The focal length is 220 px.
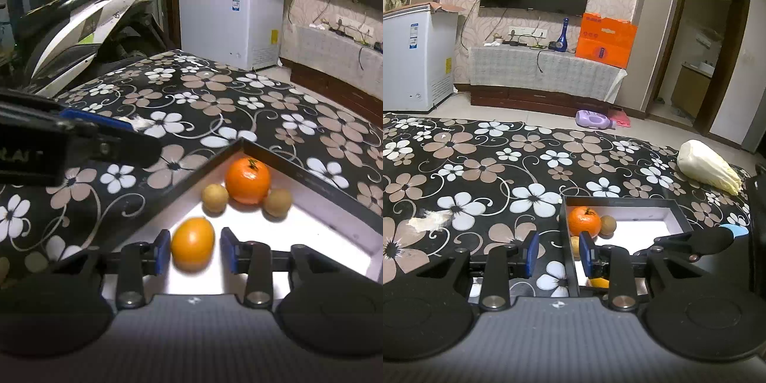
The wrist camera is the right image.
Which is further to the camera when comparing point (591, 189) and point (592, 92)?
point (592, 92)

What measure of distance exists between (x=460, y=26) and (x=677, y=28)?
2965mm

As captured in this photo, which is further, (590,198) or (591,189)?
(591,189)

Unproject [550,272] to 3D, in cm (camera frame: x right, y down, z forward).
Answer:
(-2.6, 9.0, 23.3)

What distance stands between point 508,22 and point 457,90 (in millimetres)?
827

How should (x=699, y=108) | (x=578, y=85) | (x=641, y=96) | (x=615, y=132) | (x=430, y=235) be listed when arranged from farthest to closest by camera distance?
(x=699, y=108), (x=641, y=96), (x=615, y=132), (x=578, y=85), (x=430, y=235)

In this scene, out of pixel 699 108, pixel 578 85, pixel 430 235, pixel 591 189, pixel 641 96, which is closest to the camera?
pixel 430 235

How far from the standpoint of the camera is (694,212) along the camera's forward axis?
38.0 centimetres

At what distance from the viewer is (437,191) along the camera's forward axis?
276mm

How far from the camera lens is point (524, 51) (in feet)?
4.455

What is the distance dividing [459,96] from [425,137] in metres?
1.768

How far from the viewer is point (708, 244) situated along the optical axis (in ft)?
0.564

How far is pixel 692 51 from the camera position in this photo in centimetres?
266.3

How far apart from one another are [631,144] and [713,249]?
39.9 centimetres

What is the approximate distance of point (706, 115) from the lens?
2.384m

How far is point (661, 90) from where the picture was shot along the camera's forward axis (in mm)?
3168

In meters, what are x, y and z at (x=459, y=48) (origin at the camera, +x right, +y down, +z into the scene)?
(-1.057, -1.344, 1.533)

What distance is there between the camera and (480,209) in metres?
0.274

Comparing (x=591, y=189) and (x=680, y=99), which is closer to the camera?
(x=591, y=189)

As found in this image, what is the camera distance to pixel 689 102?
285.1 cm

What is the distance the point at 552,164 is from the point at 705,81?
3.189 meters

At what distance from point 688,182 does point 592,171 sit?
0.238 meters

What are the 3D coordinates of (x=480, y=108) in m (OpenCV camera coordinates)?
(-0.754, -0.668, 1.581)
